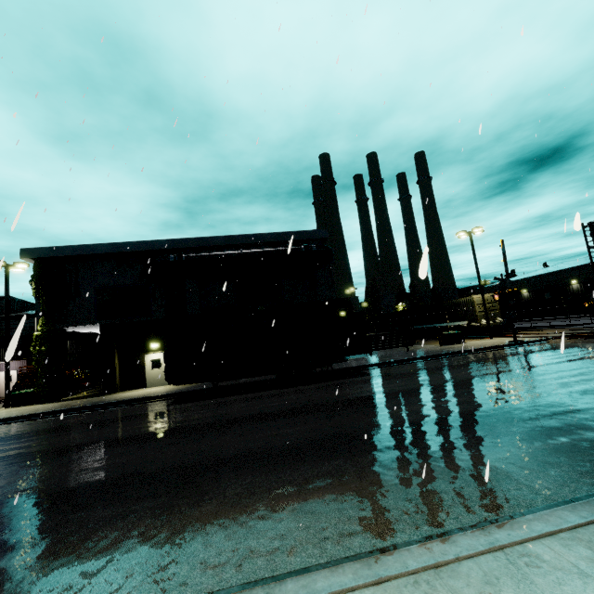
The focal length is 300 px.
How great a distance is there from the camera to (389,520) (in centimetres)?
419

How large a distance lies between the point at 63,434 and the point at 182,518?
1006cm

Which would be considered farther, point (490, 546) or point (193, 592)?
point (193, 592)

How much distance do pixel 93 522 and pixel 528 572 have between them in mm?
6252

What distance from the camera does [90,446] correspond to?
955 centimetres

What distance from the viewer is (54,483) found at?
275 inches

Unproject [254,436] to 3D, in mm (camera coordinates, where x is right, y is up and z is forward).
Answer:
(-1214, -4016, 8539)

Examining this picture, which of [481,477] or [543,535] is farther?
[481,477]

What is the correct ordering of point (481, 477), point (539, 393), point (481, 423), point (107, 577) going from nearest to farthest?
1. point (107, 577)
2. point (481, 477)
3. point (481, 423)
4. point (539, 393)

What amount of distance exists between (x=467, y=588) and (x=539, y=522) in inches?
54.5

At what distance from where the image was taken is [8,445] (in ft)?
36.3

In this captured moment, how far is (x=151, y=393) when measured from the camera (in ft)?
60.8

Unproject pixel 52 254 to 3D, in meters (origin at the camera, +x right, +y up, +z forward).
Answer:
(-17.05, 2.94, 20.70)

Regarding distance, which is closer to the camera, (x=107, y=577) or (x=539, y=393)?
(x=107, y=577)

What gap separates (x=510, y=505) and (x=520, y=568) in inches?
64.3

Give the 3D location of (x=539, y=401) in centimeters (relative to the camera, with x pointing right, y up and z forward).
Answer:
(697, -300, 853)

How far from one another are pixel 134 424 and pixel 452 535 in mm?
11950

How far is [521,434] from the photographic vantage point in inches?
254

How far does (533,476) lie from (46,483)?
10.1m

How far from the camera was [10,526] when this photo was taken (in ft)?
17.3

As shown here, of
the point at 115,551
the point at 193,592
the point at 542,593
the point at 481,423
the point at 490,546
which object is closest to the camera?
the point at 542,593

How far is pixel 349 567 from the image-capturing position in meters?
3.08

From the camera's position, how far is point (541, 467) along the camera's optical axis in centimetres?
507
